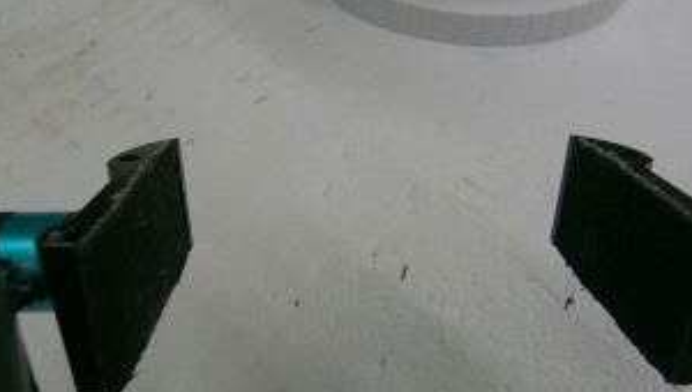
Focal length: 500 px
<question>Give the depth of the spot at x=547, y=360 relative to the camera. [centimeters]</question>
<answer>13.4 cm</answer>
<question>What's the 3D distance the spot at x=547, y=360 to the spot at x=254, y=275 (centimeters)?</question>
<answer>8.4 cm</answer>
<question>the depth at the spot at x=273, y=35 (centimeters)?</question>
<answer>22.1 cm</answer>
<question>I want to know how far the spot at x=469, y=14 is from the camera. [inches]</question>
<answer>8.2 in</answer>
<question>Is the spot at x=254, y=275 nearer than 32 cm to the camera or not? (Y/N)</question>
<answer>Y</answer>
